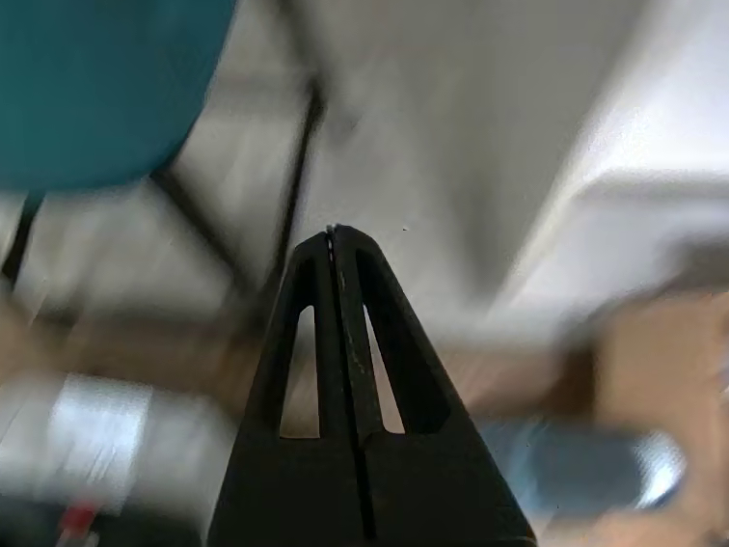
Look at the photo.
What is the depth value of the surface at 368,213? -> Maybe 99.0 cm.
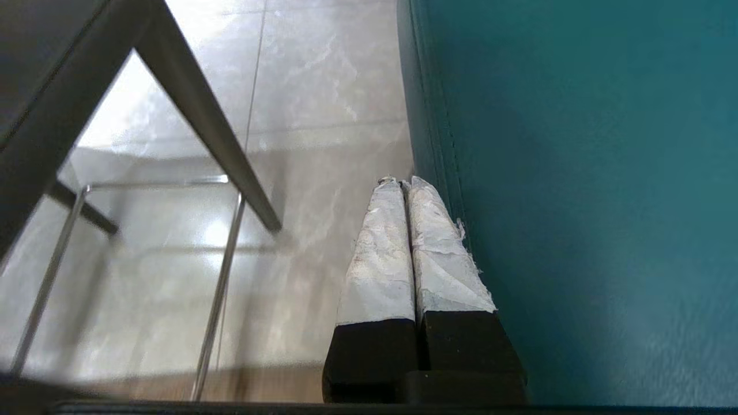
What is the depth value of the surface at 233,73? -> Maybe 114.0 cm.
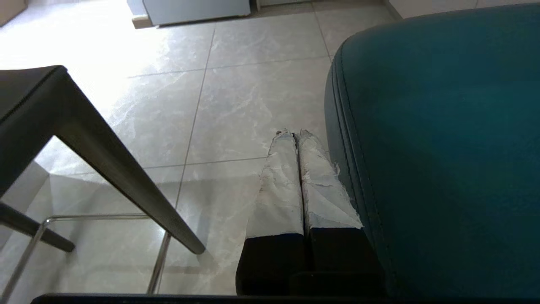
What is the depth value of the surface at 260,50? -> Maybe 138.6 cm.
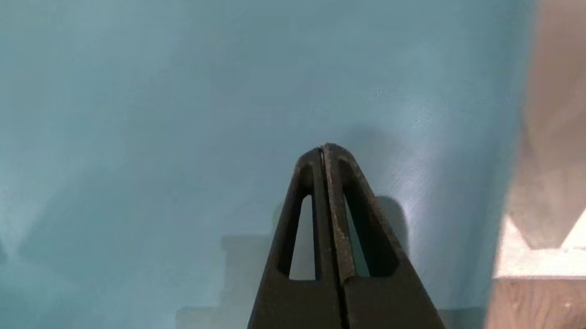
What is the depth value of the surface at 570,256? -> Maybe 68.1 cm.
